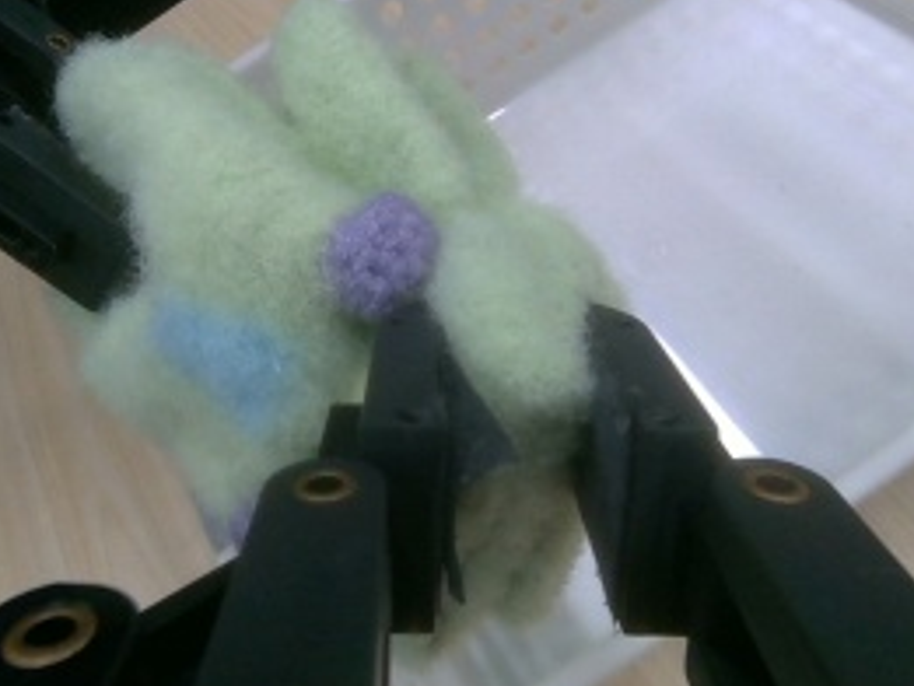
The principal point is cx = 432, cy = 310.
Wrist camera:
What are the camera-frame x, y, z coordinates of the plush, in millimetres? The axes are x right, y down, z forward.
(-13, -14, 91)
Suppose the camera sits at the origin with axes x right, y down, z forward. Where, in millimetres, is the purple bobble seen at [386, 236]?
(-5, -9, 88)
